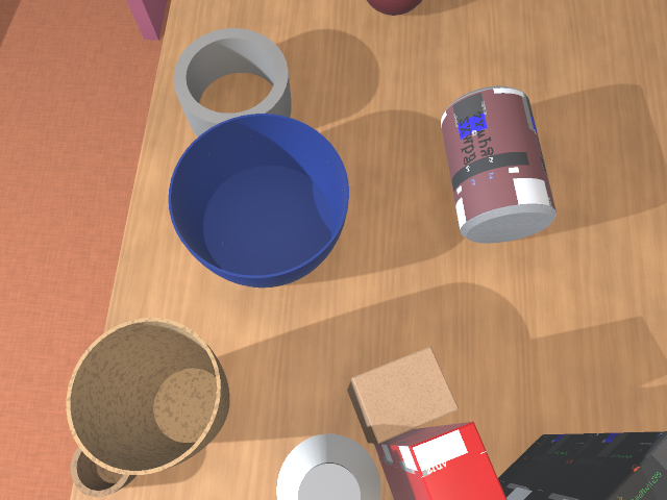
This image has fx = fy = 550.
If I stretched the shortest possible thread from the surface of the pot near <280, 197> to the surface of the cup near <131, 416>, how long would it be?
52 mm
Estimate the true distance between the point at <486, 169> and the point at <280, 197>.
174 mm
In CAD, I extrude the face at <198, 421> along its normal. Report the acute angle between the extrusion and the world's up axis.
0 deg
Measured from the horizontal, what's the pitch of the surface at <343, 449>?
63 deg
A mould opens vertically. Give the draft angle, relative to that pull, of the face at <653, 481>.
90 deg
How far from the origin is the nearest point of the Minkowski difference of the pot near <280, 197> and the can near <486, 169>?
89 mm
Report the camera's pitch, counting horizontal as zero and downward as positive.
71 deg
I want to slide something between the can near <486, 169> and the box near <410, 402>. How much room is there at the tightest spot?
108 mm
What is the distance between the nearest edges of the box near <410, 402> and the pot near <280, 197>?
87 mm
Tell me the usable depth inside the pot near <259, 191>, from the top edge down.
63 mm
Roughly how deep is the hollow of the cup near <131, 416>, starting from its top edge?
112 mm
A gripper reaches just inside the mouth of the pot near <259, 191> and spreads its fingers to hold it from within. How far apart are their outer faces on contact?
132 mm
